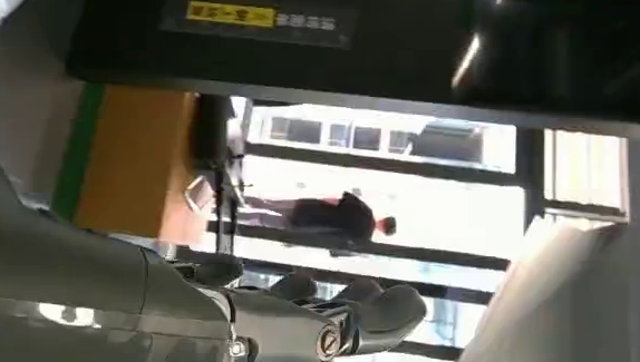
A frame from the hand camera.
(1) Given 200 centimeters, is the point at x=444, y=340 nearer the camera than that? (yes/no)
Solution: no
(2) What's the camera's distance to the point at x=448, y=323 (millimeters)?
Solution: 2994 millimeters
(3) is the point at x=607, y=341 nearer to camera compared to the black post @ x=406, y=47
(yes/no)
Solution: no
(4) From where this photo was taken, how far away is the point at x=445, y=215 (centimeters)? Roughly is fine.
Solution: 316 centimeters
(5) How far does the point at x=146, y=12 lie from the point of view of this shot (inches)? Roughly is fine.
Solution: 20 inches
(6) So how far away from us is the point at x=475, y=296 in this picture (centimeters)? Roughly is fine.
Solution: 301 centimeters
